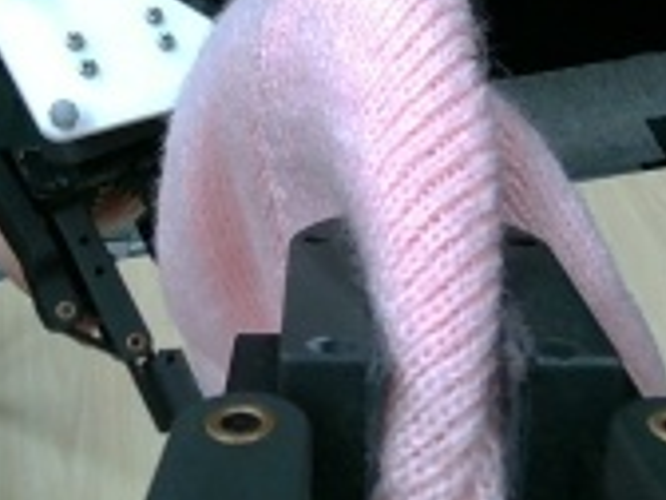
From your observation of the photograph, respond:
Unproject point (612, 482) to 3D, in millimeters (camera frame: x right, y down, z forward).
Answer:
(23, 19, 72)

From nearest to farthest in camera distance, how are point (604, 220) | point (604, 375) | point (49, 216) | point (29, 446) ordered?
point (604, 375) < point (49, 216) < point (29, 446) < point (604, 220)

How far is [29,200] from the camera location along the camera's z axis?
246mm

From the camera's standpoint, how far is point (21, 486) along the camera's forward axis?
490mm

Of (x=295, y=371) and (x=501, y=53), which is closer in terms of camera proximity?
(x=295, y=371)

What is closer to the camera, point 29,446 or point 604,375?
point 604,375

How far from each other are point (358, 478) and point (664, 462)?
0.027 metres

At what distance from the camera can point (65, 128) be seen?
20.7cm

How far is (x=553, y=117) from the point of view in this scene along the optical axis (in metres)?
1.559

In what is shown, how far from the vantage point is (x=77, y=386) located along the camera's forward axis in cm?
52.7

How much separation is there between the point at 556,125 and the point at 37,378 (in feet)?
3.971

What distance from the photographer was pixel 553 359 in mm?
77

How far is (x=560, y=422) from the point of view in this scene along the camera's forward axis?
77mm

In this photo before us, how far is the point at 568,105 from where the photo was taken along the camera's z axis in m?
1.578

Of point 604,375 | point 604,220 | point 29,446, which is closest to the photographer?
point 604,375

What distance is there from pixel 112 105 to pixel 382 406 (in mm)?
153

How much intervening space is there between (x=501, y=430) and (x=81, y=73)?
0.162 meters

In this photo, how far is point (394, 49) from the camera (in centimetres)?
8.7

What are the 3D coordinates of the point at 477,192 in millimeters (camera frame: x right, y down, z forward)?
(14, -6, 84)

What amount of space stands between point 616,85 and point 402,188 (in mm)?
1641

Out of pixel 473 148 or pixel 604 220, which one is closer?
pixel 473 148

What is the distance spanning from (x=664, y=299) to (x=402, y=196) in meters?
0.514

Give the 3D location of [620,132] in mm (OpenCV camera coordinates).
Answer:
(513, -210, 1537)
